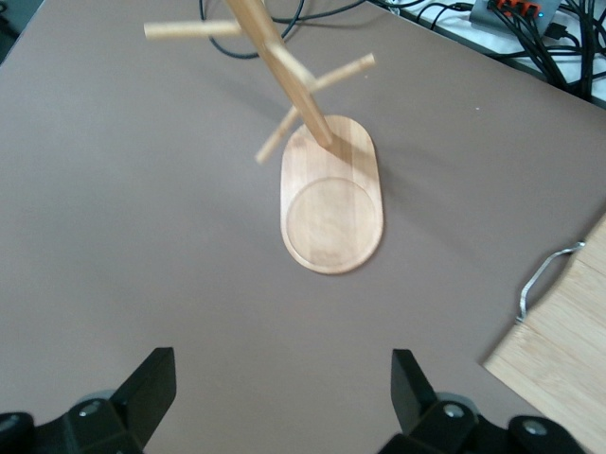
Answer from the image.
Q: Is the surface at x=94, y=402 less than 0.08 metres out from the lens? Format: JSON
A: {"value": false}
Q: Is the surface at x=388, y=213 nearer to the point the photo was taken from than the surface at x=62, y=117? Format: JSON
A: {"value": true}
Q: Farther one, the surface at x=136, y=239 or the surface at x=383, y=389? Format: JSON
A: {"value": "surface at x=136, y=239"}
